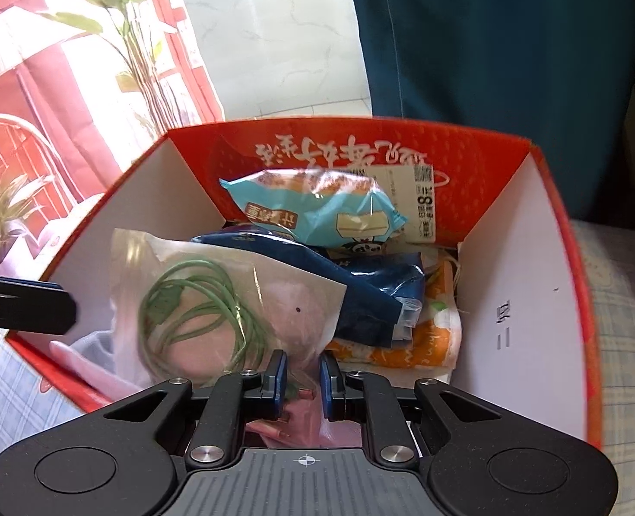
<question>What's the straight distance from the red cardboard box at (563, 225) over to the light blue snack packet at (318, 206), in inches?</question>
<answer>5.7</answer>
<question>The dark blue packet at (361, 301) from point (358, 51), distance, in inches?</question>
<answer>73.3</answer>
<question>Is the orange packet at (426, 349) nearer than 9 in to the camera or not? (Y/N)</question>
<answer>Y.</answer>
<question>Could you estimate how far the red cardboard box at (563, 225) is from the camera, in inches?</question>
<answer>5.1</answer>
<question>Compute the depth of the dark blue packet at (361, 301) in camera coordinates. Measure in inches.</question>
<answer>5.9</answer>
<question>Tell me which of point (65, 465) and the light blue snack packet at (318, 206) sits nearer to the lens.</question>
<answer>point (65, 465)</answer>
